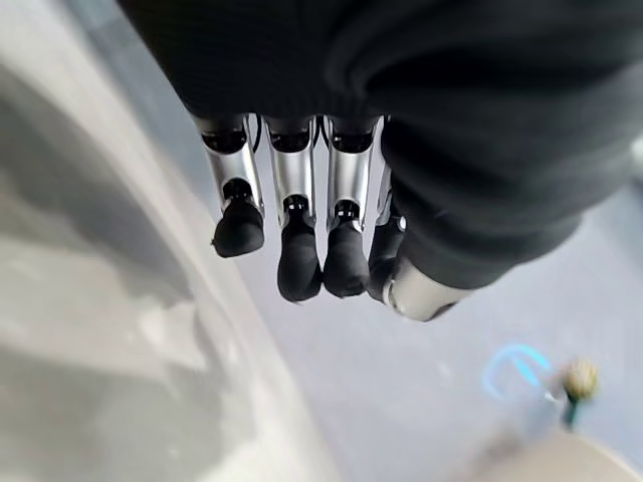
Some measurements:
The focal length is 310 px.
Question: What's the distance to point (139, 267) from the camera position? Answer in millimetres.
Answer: Its depth is about 98 millimetres.

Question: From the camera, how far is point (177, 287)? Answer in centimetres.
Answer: 13.1 centimetres, roughly.

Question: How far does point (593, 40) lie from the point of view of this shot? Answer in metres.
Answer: 0.036 metres, roughly.

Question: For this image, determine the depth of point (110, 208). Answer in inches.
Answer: Roughly 4.4 inches from the viewpoint.

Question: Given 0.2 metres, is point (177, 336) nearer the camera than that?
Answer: yes

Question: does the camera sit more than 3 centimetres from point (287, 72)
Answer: yes

